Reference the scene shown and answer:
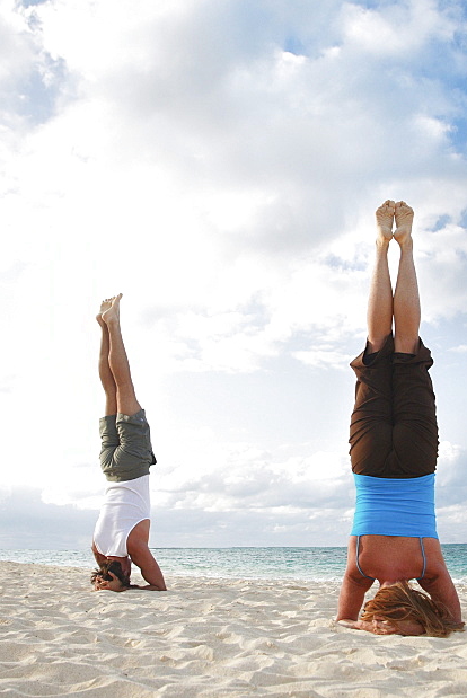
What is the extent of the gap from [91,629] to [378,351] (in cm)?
245

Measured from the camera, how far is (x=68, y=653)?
2.90 meters

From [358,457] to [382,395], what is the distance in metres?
0.42

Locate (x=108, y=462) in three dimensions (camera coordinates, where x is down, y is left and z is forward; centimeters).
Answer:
(120, 127, 625)

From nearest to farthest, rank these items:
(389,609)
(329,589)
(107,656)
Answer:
(107,656) → (389,609) → (329,589)

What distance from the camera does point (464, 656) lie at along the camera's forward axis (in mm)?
2704

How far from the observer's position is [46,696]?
2.24m

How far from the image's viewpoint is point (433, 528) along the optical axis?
3586mm

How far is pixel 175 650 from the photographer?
9.67 feet

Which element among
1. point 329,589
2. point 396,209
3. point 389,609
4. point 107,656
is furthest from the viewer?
point 329,589

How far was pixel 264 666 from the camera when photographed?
8.45 feet

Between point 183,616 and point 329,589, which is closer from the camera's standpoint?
point 183,616

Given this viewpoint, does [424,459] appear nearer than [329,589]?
Yes

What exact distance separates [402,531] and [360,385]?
0.94 meters

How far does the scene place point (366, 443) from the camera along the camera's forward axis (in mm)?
3672

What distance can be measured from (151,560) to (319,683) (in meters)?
3.90

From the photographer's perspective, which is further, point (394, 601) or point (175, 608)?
point (175, 608)

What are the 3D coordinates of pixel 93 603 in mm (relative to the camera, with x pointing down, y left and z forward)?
(2062, 1118, 4812)

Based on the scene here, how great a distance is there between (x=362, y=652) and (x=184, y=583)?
5669mm

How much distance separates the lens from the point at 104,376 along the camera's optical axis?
20.9ft

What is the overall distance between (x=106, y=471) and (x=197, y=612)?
7.34ft

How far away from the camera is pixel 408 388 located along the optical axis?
11.9 ft

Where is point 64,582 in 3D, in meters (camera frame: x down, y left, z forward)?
(3.17, 2.25, 8.12)
